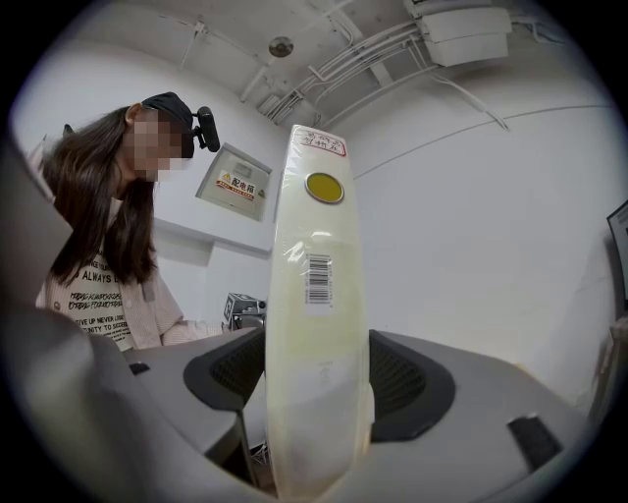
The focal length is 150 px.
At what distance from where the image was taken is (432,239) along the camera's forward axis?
0.671 m

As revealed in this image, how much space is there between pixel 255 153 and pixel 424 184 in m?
1.236

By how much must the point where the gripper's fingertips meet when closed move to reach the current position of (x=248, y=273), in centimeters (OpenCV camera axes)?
(-41.6, 7.6, 78.0)

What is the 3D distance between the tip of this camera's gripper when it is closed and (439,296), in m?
0.813

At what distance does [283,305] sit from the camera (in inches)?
2.67

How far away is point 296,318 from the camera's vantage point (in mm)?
67

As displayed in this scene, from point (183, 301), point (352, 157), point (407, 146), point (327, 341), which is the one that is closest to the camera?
point (327, 341)

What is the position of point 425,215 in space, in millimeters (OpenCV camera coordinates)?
(616, -211, 710)

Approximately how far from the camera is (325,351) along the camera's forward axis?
0.066 metres

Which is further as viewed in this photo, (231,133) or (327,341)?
(231,133)

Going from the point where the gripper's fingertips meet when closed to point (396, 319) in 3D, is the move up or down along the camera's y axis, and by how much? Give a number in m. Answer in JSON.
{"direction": "down", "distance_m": 0.304}

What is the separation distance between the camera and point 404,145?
2.763ft

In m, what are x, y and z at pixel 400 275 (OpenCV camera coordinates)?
(0.465, 0.122, 0.741)

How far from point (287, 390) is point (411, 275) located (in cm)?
83.5

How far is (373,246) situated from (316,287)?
2.876 ft

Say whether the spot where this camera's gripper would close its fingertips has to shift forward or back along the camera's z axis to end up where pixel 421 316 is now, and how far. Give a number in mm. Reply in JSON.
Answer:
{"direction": "forward", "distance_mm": 521}

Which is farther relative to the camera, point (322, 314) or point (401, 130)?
point (401, 130)

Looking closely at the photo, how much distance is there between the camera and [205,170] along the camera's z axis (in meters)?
0.731

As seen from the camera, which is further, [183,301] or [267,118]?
[267,118]

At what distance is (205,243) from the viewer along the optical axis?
0.764 m

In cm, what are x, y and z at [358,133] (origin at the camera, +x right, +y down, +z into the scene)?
(40.6, -113.3, 114.7)

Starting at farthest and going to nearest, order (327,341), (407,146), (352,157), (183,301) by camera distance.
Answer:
(352,157) > (407,146) > (183,301) > (327,341)

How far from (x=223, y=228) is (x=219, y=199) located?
0.615ft

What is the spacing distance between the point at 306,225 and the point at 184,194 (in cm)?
96.8

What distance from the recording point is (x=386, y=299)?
0.761 metres

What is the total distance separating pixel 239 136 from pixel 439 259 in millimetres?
1591

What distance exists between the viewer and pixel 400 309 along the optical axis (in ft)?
2.295
